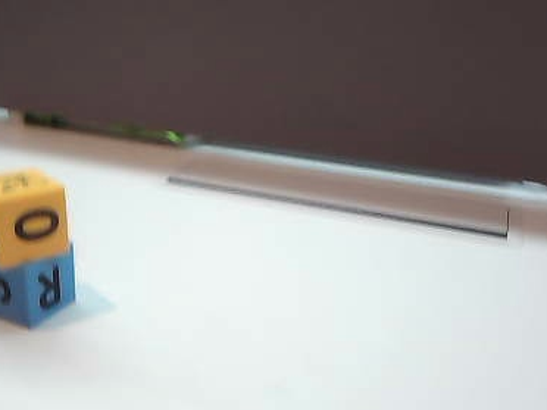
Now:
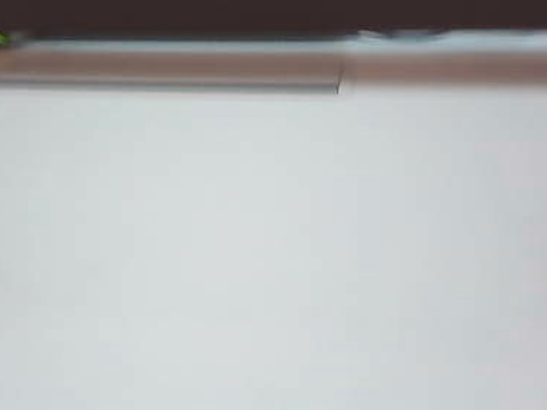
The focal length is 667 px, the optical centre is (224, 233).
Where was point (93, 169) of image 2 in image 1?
[270, 281]
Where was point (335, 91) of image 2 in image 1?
[504, 239]
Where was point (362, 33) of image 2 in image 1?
[526, 183]
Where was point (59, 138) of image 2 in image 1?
[235, 245]
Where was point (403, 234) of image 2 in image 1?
out of view
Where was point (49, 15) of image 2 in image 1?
[226, 125]
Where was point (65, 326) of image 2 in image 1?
out of view
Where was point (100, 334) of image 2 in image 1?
out of view
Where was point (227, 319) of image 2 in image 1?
out of view
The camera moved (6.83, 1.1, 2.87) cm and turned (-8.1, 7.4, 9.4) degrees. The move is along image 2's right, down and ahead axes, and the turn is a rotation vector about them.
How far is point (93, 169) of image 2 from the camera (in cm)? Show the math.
Same point in image 1: (270, 281)
Lens distortion: small
With the camera's turn undone = (270, 281) rotated by (8.1, -7.4, -9.4) degrees = (183, 186)
Parallax in x = 183 - 93 = 90 px
Pixels from centre = 183 - 224 = -41 px
Depth = (focal length × move right - pixels from centre × move ahead) / parallax = (667 × 6.83 - (-41) × 2.87) / 90 = (4555.61 - (-117.67)) / 90 = 4673.28 / 90 = 51.9 cm
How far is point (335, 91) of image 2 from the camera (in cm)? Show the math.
Same point in image 1: (504, 239)
Lens distortion: small
With the camera's turn undone = (504, 239) rotated by (8.1, -7.4, -9.4) degrees = (400, 109)
Parallax in x = 400 - 335 = 65 px
Pixels from centre = 400 - 224 = 176 px
Depth = (focal length × move right - pixels from centre × move ahead) / parallax = (667 × 6.83 - 176 × 2.87) / 65 = (4555.61 - 505.12) / 65 = 4050.49 / 65 = 62.3 cm
